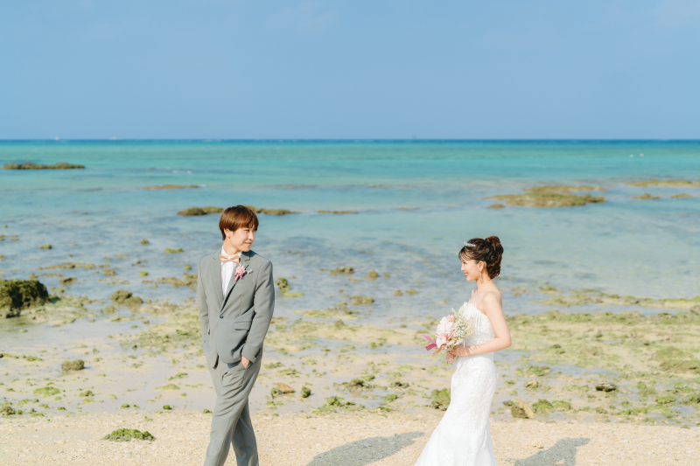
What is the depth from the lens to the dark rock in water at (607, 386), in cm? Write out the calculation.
Opposite edges: (595, 385), (616, 388)
Actual size across the line of sight ≈ 28.0 cm
Size in pixels = sqrt((616 - 595)^2 + (388 - 385)^2) = 21 px
Focal length ≈ 620 px
Distance = focal length * actual size / size in pixels = 620 * 28.0 / 21 = 826.7 cm
